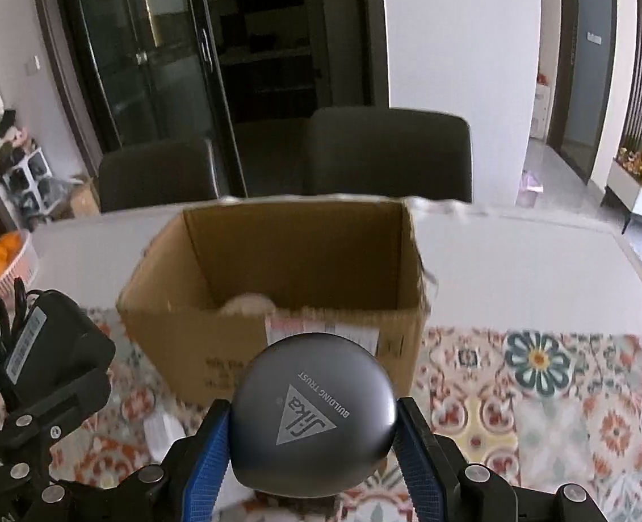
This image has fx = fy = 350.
Along the viewing direction, how far away is the surface at (569, 140)? Roughly is fine. Write numbers in words.
two hundred seventy-eight centimetres

What distance is the surface at (129, 358) from the camera at? Roughly is fine. Write numbers in words.
thirty-nine centimetres

Order the surface at (498, 260) and the surface at (572, 180) by distance to the camera: which is closest?
the surface at (498, 260)

